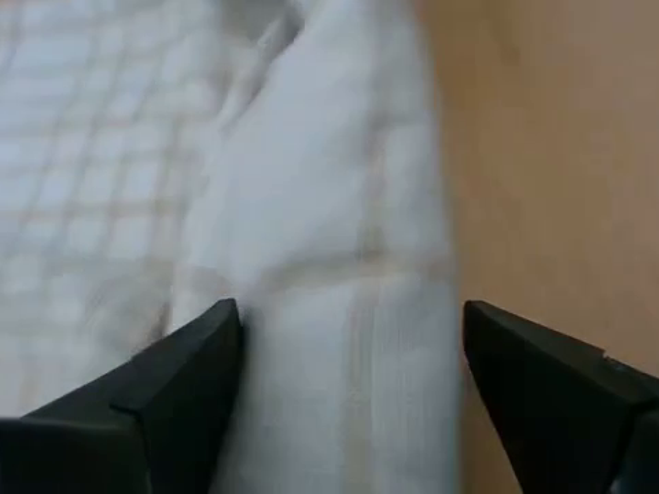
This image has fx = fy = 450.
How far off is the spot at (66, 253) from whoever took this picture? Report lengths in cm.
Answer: 15.2 cm.
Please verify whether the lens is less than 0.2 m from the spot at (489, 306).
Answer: Yes.
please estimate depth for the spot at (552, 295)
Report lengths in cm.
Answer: 12.2 cm.
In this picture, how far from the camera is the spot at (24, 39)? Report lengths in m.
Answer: 0.210 m.
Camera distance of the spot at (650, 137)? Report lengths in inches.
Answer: 5.5 in.
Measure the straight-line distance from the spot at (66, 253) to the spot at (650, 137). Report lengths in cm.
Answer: 19.4 cm.
